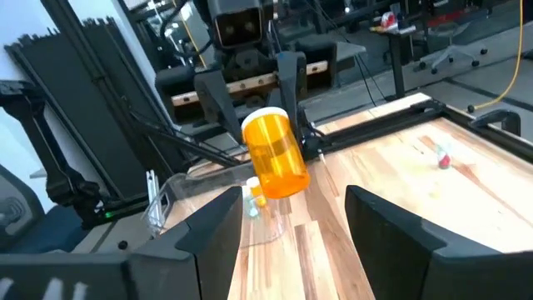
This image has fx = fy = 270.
Counting only the direction the gripper points, the orange medicine bottle at pixel (x=278, y=162) is ahead of the jaw tips by 3.4 inches.
